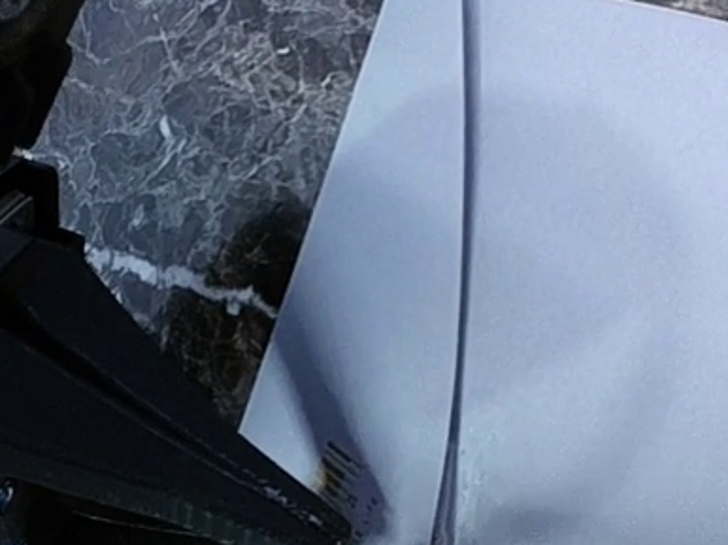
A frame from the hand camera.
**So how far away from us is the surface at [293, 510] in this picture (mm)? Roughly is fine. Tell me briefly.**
It's 106 mm away.

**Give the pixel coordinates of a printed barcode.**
[347, 483]

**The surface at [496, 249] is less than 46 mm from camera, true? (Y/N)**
N

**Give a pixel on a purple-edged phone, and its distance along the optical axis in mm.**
This image doesn't seem to have a purple-edged phone in it.

